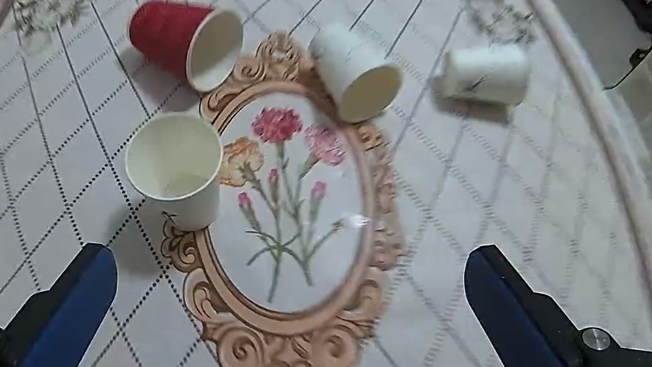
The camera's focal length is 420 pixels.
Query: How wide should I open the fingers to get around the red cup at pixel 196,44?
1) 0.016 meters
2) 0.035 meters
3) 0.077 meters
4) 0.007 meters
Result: 3)
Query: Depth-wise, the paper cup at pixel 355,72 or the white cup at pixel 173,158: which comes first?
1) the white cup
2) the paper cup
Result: 1)
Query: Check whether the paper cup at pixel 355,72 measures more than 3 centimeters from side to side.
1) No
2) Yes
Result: 2)
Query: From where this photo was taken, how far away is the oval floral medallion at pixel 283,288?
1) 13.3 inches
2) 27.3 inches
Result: 1)
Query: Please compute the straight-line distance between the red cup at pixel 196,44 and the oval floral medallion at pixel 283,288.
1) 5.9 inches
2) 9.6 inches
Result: 2)
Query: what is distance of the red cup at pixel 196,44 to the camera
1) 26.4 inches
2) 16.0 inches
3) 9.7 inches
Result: 2)
